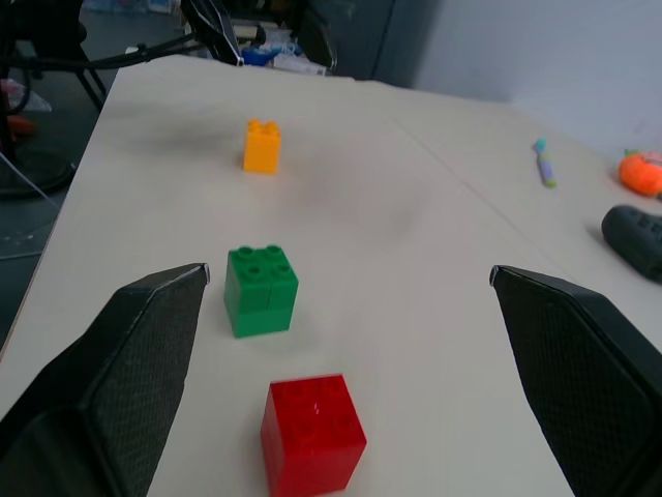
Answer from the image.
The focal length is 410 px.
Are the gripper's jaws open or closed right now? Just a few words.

Open, with the jaws apart

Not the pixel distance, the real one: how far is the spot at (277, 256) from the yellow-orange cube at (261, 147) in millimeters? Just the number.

173

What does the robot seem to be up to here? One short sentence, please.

It seems to be getting ready to pick up one of the toy blocks on the table.

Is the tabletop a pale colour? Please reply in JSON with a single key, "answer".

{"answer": "yes"}

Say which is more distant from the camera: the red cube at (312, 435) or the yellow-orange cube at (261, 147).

yellow-orange cube

